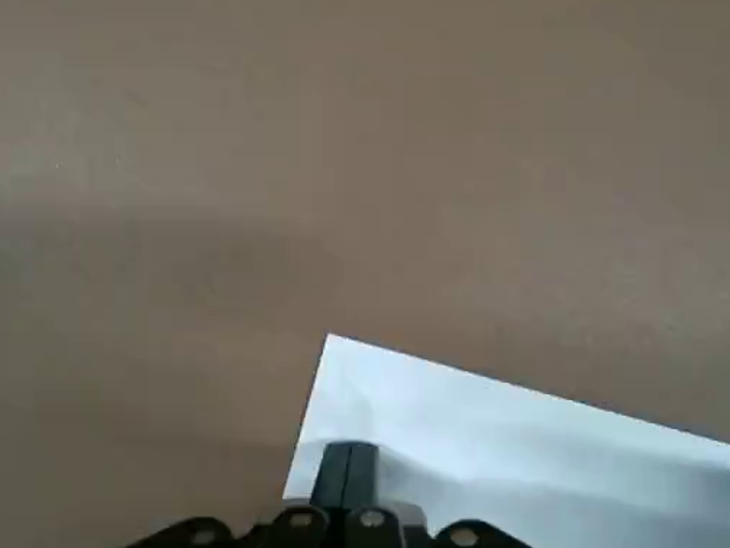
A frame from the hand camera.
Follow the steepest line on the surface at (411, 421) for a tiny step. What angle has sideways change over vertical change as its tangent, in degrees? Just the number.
90
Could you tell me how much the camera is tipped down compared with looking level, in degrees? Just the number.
89
